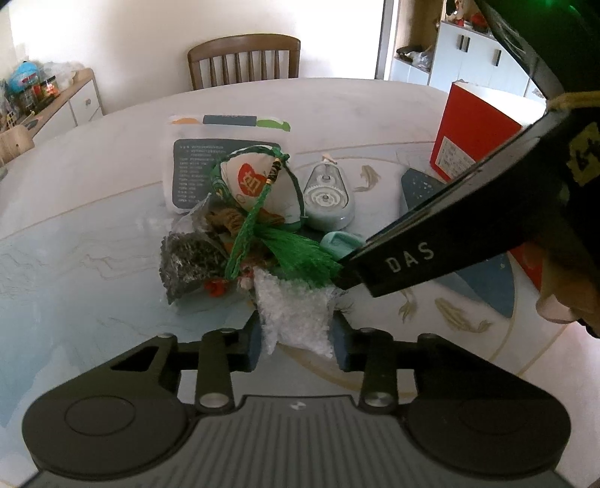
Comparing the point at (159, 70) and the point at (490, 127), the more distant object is the point at (159, 70).
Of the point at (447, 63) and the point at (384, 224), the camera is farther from the point at (447, 63).
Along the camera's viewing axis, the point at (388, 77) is 103.2 inches out.
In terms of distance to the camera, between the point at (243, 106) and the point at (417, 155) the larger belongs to the point at (243, 106).
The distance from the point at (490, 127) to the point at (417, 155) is 4.8 inches.
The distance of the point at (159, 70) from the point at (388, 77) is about 104.9 inches.
